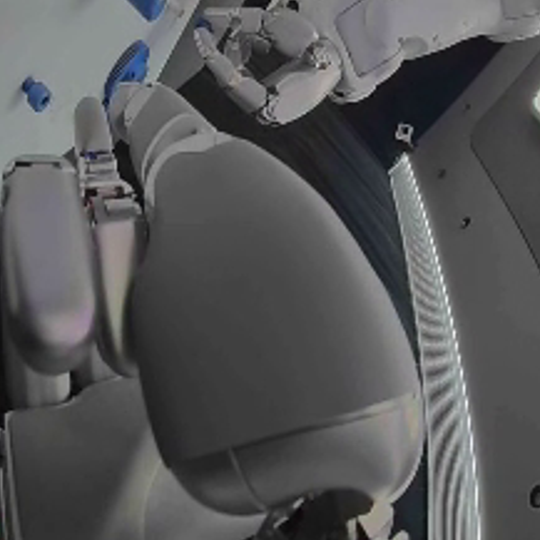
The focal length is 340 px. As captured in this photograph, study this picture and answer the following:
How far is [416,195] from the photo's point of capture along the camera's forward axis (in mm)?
3105

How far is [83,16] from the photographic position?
151 mm

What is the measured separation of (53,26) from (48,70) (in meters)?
0.029

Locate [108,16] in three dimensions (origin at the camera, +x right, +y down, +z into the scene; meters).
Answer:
(-0.107, -0.139, 0.180)

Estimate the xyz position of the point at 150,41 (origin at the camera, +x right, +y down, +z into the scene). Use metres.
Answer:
(-0.118, -0.189, 0.292)

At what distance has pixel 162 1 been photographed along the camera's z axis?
14.4 cm

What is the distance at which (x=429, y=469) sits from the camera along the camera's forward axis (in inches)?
61.43

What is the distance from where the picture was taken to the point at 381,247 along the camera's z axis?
2.343 meters

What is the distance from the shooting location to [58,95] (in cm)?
18.0

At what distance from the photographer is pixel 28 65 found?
129 mm

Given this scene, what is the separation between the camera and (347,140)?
266.3 centimetres

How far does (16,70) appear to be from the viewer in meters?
0.122

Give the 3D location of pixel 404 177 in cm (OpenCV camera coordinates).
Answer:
(138.8, -68.0, 329.8)
